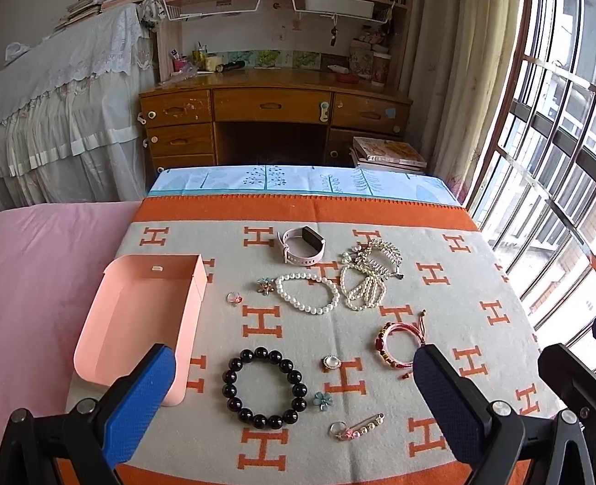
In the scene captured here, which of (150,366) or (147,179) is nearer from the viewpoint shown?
(150,366)

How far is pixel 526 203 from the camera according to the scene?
2.316 ft

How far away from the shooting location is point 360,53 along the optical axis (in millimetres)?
1218

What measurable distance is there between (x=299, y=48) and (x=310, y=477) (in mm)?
1725

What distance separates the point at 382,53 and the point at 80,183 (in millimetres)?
1609

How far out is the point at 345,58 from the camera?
1.34 m

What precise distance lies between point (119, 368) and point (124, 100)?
4.144ft

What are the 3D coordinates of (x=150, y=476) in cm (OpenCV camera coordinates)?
(-14.5, 22.4, 17.5)

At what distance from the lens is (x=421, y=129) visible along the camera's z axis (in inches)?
40.54

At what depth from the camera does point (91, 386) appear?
232 mm

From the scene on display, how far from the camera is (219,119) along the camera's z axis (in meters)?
1.10

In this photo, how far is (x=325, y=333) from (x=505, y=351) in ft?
0.87

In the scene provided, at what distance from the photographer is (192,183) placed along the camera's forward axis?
1.759 ft

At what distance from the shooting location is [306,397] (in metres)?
0.26

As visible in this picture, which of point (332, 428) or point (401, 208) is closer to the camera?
point (332, 428)

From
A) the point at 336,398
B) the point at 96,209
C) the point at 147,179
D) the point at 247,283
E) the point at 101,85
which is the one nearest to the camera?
the point at 336,398

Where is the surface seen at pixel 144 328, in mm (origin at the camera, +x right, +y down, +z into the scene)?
(-187, 101, 296)

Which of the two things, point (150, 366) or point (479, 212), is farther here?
point (479, 212)

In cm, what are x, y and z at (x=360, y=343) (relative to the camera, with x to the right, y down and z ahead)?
(7.4, 11.6, 30.8)

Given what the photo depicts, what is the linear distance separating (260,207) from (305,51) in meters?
1.33

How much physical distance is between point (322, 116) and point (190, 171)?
72.1cm

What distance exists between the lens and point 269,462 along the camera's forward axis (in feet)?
0.67

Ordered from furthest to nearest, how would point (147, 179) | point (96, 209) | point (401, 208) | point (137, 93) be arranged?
point (147, 179) > point (137, 93) > point (96, 209) > point (401, 208)
